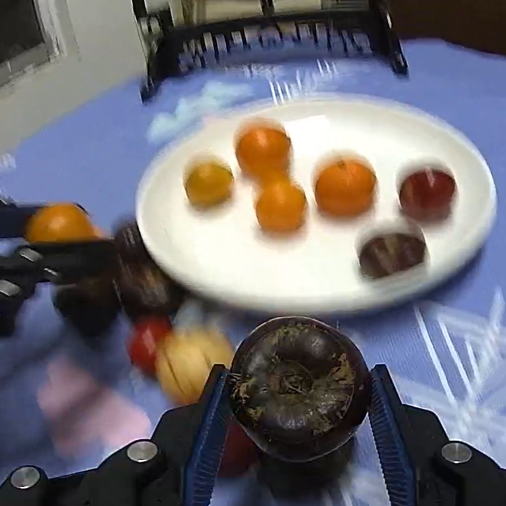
Is the breadth of the yellow-orange tomato seen at (282, 203) smaller than 5.1 cm? Yes or no?
Answer: Yes
How wide is the dark chestnut seen at (300, 396) where the fingers would close on it, in cm?
Answer: Approximately 3.9 cm
how far away is the dark chestnut seen at (300, 396) from the camera in this shot
(Unit: cm)
Answer: Approximately 10.6 cm
Depth reading at the yellow-orange tomato seen at (282, 203), in cm?
Answer: Approximately 25.4 cm
Give the depth of the white plate relative to the camera. (Unit: cm)
Answer: Approximately 26.5 cm
